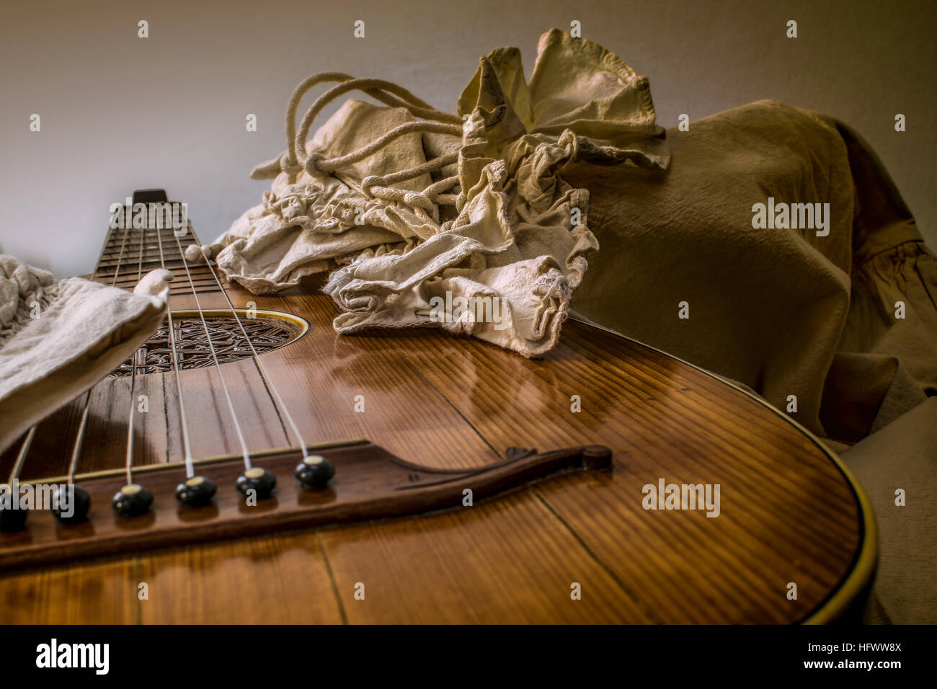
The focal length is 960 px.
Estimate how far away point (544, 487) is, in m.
0.271
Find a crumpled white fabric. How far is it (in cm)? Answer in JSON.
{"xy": [490, 217], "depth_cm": 41.0}
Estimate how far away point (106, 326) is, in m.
0.320
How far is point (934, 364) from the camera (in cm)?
52.4
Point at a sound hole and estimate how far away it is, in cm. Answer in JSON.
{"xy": [219, 339], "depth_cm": 40.0}
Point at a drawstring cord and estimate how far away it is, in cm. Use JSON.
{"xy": [375, 181], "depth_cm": 45.4}
